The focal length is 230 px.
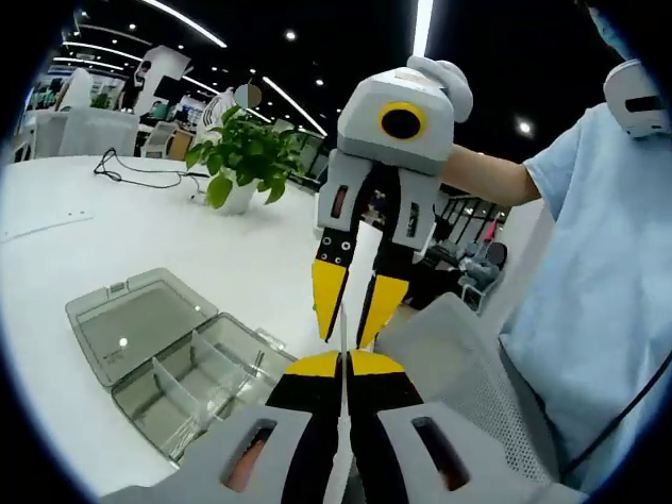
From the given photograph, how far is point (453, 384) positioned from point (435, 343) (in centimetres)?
7.5

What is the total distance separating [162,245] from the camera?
31.4cm

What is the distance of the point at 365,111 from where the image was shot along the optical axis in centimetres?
10.8

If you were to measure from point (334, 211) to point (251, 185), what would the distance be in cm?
56.5

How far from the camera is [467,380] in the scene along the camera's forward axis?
20.2cm

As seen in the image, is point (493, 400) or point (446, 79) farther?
point (493, 400)

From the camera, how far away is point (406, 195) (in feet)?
0.470

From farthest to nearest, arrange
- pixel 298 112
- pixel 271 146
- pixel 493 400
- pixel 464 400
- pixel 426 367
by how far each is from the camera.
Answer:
pixel 298 112 > pixel 271 146 > pixel 426 367 > pixel 464 400 > pixel 493 400

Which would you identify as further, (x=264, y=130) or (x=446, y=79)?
(x=264, y=130)

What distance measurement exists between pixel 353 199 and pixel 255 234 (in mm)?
479

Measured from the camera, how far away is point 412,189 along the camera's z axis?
14.4 cm

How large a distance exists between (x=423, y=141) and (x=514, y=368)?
0.772 ft

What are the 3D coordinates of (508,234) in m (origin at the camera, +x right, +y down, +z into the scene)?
(2.142, -0.219, 2.181)

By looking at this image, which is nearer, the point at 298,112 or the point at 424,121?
the point at 424,121

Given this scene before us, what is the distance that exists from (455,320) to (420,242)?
0.215m

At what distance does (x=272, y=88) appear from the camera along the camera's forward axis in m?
4.011

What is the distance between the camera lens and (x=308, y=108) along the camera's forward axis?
4.585 m

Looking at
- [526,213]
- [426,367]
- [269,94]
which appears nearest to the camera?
[426,367]

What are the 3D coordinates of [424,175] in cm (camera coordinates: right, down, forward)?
(6.4, -5.5, 14.6)

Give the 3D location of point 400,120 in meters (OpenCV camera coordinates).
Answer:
(0.035, -0.073, 0.106)

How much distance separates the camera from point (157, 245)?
0.306 m

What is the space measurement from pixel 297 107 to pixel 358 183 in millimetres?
5743

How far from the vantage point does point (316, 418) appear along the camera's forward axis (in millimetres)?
54
